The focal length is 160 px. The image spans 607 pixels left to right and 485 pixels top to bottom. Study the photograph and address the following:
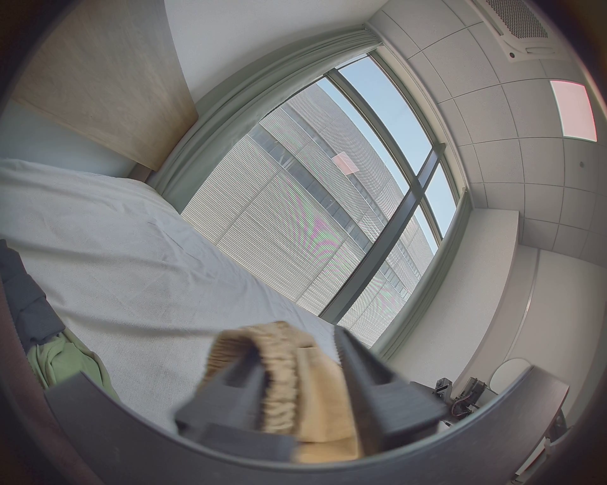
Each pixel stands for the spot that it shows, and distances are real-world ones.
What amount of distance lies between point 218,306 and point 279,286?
821mm

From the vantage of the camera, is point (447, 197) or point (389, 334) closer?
point (389, 334)

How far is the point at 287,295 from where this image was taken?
1234 mm

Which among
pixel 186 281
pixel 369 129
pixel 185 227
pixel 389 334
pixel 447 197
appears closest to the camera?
pixel 186 281

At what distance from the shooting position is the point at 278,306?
773mm

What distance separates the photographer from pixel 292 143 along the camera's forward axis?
1.07m

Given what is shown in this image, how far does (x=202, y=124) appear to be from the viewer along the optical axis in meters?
0.68

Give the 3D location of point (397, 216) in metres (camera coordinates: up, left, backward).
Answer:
(0.262, -0.935, -1.469)

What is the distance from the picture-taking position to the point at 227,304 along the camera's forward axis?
442 millimetres

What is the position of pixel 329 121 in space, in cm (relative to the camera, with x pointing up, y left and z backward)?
(99.2, -22.4, -114.1)

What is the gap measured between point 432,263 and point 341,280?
1198 millimetres

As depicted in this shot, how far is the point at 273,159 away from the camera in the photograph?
104.1cm

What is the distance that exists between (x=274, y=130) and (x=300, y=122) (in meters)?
0.22

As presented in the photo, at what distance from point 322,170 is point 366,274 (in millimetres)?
928

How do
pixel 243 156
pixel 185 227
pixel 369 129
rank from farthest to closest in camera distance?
pixel 369 129, pixel 243 156, pixel 185 227

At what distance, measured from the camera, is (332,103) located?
1.12 m

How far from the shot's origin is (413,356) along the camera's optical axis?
1.38 meters

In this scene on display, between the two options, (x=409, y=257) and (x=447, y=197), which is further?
(x=447, y=197)

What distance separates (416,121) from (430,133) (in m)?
0.27

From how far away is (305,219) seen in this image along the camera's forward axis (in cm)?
119.1

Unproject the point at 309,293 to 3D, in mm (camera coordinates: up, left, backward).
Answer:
(-415, -53, -1300)

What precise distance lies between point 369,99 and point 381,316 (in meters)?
2.23

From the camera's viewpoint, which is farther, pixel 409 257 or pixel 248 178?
pixel 409 257
